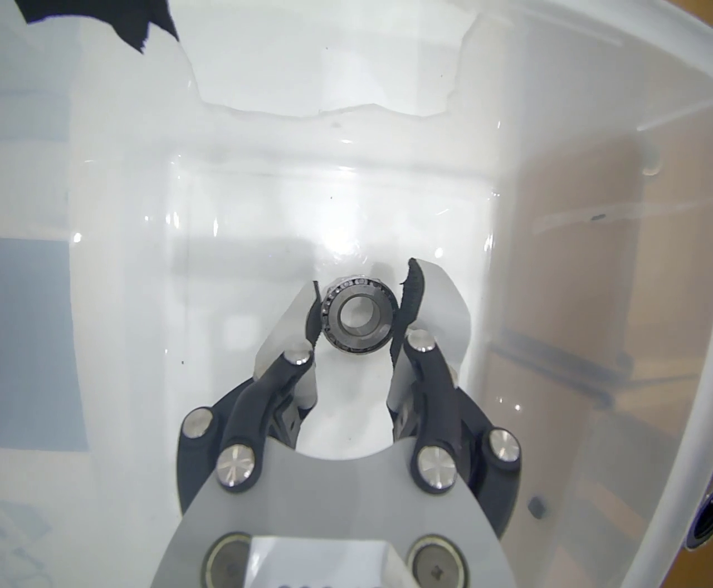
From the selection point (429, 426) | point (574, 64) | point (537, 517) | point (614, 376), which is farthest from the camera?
point (574, 64)

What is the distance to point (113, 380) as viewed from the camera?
0.433 ft

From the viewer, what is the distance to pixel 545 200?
115 millimetres

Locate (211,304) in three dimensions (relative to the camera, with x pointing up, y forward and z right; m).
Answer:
(-0.011, 0.133, -0.069)

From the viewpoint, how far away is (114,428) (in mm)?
135

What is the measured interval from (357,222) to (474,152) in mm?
73

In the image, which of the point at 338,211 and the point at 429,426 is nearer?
the point at 429,426

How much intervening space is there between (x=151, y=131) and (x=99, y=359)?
11.7cm

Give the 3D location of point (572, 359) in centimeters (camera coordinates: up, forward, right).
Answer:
(-3.1, 10.0, 8.9)

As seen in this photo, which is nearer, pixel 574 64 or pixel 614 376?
pixel 614 376

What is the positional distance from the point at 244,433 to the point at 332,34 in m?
0.171

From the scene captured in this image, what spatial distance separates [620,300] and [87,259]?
224mm

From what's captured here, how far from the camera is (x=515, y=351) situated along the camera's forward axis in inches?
5.10

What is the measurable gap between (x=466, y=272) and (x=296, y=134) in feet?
0.373

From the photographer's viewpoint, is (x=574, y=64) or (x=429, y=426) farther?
(x=574, y=64)

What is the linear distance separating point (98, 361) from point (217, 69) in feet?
0.516

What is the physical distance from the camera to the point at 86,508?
0.139 meters

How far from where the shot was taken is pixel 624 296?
0.083 meters

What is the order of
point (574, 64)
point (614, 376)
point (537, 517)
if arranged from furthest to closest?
point (574, 64)
point (537, 517)
point (614, 376)

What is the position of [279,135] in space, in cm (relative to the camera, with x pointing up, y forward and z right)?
(7.1, 12.8, -3.3)

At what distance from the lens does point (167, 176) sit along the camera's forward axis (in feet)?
0.407

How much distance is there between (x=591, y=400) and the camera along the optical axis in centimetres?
9.1

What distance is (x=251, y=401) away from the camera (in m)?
0.071
